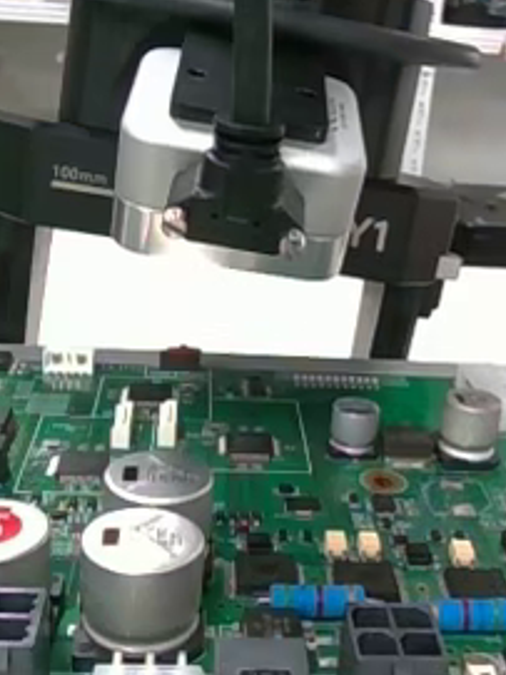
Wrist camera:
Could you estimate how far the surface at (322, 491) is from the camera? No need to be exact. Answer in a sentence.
In camera coordinates, the surface at (322, 491) has a depth of 20 centimetres.
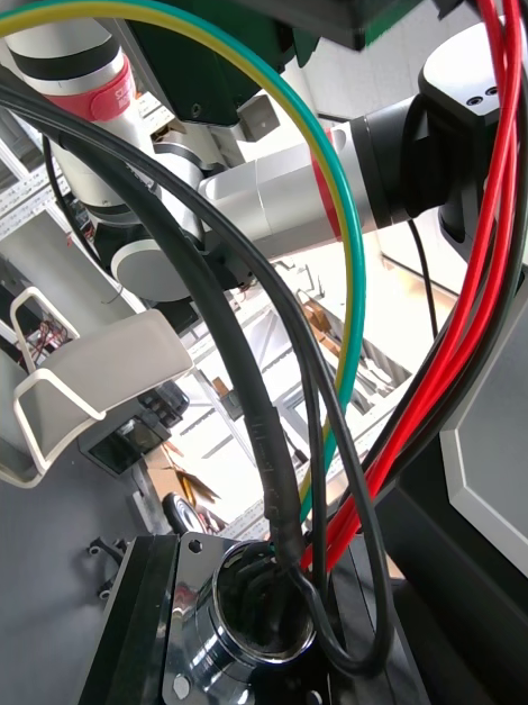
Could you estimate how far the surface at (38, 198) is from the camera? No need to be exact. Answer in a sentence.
In camera coordinates, the surface at (38, 198) has a depth of 130 centimetres.
